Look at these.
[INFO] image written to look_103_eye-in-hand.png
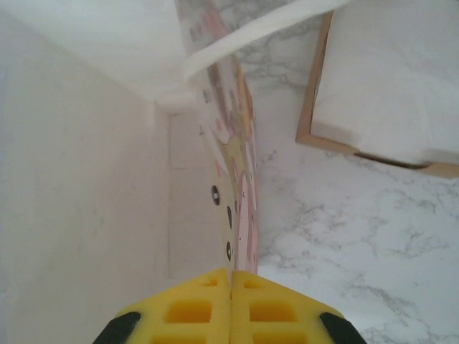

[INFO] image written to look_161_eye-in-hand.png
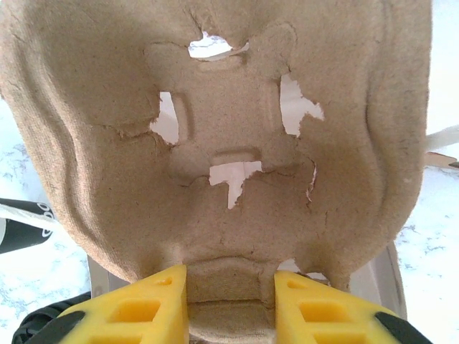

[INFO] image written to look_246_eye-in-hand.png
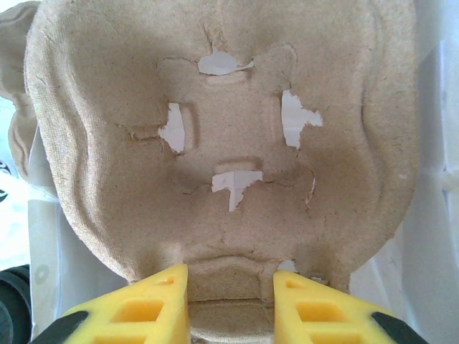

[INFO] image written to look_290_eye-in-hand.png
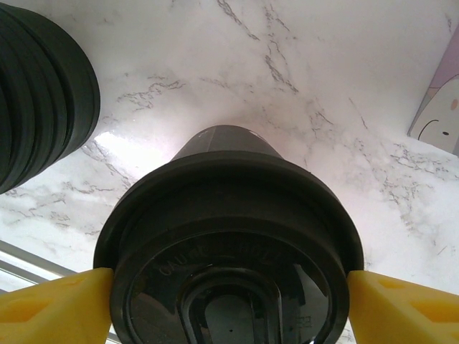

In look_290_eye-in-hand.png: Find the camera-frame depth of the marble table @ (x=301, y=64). 0.171 meters
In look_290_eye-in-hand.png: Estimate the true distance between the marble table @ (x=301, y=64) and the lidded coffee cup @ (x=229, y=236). 0.135 meters
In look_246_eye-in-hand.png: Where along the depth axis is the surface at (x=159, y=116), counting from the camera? 0.110 meters
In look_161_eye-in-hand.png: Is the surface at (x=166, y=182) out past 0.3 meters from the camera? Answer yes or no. No
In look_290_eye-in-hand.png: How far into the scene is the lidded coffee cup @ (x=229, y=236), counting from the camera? 0.073 meters
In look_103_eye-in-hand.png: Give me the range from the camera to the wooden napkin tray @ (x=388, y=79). 0.329 meters
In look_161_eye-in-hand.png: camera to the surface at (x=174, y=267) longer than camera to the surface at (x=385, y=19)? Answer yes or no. Yes
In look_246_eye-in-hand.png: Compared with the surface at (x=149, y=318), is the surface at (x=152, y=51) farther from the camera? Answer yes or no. Yes
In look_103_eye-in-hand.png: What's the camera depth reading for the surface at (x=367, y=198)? 0.359 meters
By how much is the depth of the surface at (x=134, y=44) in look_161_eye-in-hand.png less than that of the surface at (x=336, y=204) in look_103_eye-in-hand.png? 0.264 meters
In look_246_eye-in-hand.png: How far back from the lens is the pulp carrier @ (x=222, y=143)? 0.118 meters
